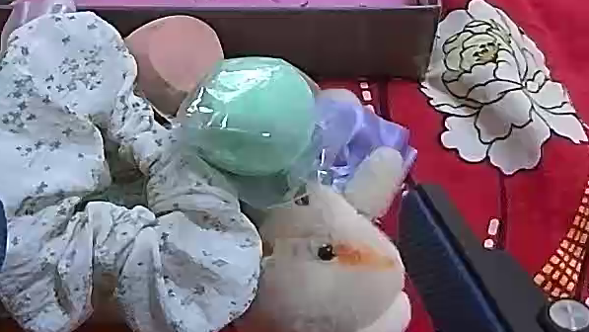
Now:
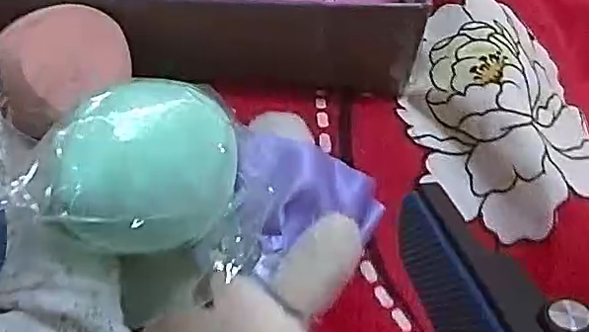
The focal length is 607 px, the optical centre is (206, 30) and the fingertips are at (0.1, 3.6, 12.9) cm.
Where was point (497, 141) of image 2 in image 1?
[496, 103]
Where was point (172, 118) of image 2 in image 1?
[275, 76]
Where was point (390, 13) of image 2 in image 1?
[411, 14]
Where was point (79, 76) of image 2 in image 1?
[189, 66]
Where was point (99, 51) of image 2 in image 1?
[201, 48]
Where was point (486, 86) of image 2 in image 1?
[486, 65]
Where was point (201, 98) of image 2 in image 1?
[290, 67]
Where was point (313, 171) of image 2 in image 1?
[365, 122]
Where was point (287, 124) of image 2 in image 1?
[342, 95]
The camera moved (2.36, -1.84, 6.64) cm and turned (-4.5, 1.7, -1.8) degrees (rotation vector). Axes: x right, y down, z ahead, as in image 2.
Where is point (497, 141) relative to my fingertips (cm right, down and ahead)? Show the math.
Same point in image 1: (496, 103)
Lens distortion: significant, but it mostly cancels in the depth
Corrected for the turn = (496, 103) rotated by (4.5, -1.7, 1.8) degrees = (471, 63)
Disparity in y = 63 - 141 = -78 px
Pixels from centre = 63 - 30 = 33 px
Depth = (focal length * move down - pixels from centre * move ahead) / disparity = (607 * (-1.84) - 33 * 6.64) / (-78) = (-1116.88 - 219.12) / (-78) = -1336 / (-78) = 17.1 cm
Right of the camera ~ 9.0 cm
Down from the camera ~ 3.5 cm
Offset = (right, down, depth) - fingertips = (9.0, 3.5, 17.1) - (0.1, 3.6, 12.9) = (8.9, -0.1, 4.2) cm
If I closed now, would that point be between the fingertips? no
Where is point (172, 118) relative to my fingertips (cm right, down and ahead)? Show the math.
Same point in image 1: (275, 76)
Lens distortion: small
Corrected for the turn = (275, 76) rotated by (4.5, -1.7, 1.8) degrees = (256, 30)
Disparity in y = 30 - 118 = -88 px
Pixels from centre = 30 - 30 = 0 px
Depth = (focal length * move down - pixels from centre * move ahead) / disparity = (607 * (-1.84) - 0 * 6.64) / (-88) = (-1116.88 - 0) / (-88) = -1116.88 / (-88) = 12.7 cm
Right of the camera = (x - centre x) * depth / focal length = (172 - 206) * 12.7 / 607 = -0.7 cm
Down from the camera = (y - centre y) * depth / focal length = (118 - 30) * 12.7 / 607 = 1.8 cm
Offset = (right, down, depth) - fingertips = (-0.7, 1.8, 12.7) - (0.1, 3.6, 12.9) = (-0.8, -1.8, -0.2) cm
If I closed now, would that point be between the fingertips? maybe
